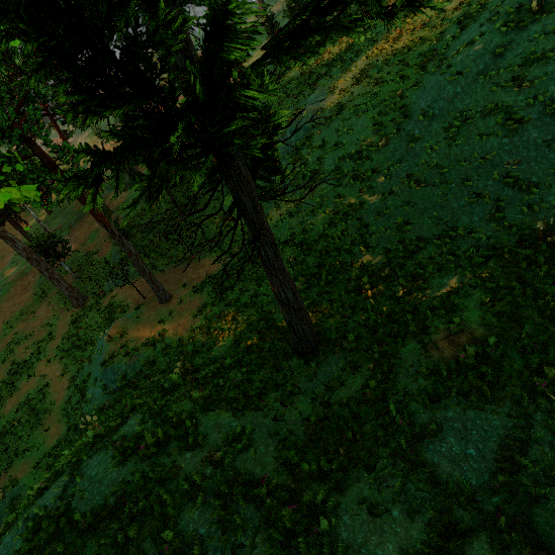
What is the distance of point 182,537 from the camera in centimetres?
613

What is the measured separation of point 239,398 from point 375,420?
4131 mm

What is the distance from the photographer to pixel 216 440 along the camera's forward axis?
8.34 metres

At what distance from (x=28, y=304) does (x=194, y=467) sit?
103 ft

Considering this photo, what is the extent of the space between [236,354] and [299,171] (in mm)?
12353

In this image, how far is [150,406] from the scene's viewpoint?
10988 millimetres

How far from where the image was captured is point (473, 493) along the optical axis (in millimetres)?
5957

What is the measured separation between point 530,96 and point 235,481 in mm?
15315

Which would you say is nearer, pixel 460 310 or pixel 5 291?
pixel 460 310

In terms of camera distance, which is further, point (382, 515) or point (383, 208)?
point (383, 208)

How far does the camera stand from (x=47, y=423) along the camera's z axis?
1982 centimetres

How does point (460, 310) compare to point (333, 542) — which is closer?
point (333, 542)

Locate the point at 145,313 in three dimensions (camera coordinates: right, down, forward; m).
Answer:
(-8.49, 2.37, 20.89)

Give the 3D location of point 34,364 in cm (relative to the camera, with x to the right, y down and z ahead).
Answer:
(-1828, 659, 2453)

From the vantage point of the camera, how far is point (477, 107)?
507 inches

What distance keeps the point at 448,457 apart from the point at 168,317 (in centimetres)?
1632

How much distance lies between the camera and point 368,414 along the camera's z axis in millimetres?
8575

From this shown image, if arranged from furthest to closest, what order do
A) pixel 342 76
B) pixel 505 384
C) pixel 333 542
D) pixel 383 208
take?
1. pixel 342 76
2. pixel 383 208
3. pixel 505 384
4. pixel 333 542

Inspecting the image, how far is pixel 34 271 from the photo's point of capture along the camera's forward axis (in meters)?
34.9

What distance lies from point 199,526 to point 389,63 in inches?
894

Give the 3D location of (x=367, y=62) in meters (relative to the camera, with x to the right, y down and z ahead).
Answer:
(5.74, -13.64, 20.83)

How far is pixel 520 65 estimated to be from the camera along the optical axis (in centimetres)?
1209

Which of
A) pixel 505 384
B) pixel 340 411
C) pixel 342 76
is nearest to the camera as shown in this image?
pixel 505 384
